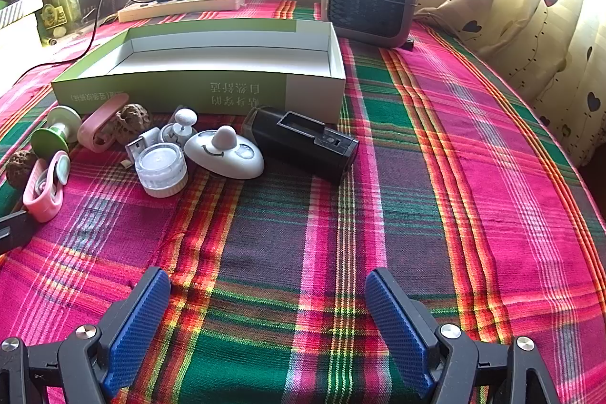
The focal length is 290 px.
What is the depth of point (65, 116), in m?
0.171
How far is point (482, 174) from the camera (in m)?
0.165
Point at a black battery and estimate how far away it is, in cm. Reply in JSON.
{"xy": [300, 140], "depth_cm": 15.5}
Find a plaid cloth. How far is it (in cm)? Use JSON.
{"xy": [268, 381], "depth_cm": 9.2}
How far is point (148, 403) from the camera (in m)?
0.084
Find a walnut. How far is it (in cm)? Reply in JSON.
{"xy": [19, 166], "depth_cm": 14.5}
